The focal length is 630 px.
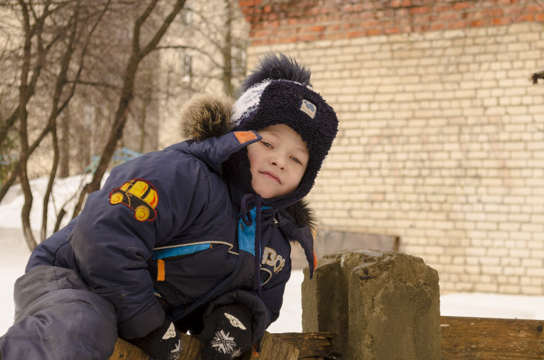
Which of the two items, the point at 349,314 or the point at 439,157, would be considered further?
the point at 439,157

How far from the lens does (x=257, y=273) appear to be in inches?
66.9

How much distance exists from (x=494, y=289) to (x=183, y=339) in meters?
6.60

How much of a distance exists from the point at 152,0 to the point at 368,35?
2.74 metres

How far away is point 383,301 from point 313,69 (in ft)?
22.3

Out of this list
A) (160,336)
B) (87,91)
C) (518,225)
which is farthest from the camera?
(87,91)

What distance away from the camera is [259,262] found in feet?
5.55

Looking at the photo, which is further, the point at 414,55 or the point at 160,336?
the point at 414,55

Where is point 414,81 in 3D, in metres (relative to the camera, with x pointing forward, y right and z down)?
(7.86, 1.80, -1.23)

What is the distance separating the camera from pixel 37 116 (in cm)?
1149

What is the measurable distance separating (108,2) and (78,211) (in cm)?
262

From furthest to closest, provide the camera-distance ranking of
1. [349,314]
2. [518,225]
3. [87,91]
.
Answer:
[87,91]
[518,225]
[349,314]

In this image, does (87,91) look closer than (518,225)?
No

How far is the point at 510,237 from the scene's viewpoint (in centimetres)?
739

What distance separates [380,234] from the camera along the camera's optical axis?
796 centimetres

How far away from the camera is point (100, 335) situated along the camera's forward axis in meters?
1.38

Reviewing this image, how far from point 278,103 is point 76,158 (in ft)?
54.8

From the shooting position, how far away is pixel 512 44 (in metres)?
7.36

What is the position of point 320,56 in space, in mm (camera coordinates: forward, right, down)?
(8260, 643, -1619)

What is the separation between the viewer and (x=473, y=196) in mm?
7594

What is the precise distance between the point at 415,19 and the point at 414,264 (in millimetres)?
6553

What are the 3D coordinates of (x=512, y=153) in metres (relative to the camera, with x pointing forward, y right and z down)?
(7.43, 2.88, -0.31)

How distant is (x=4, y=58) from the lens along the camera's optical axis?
842 cm
